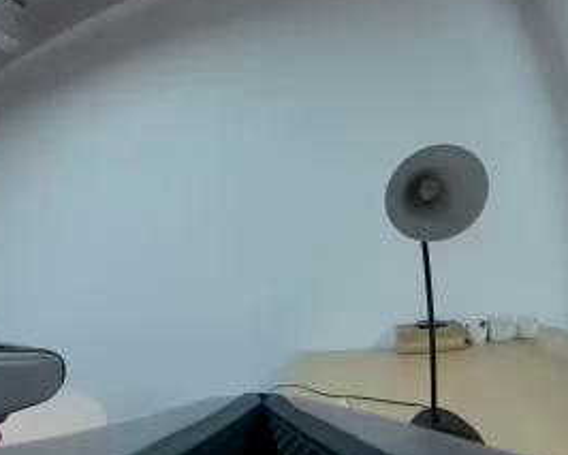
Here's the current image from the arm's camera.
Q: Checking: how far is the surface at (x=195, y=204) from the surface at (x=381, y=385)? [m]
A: Approximately 1.00 m.
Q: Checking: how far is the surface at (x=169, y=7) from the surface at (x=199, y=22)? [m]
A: Approximately 0.25 m.
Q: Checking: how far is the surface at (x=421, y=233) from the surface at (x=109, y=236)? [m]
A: Approximately 1.43 m.
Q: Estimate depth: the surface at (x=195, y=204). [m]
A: Approximately 1.35 m.
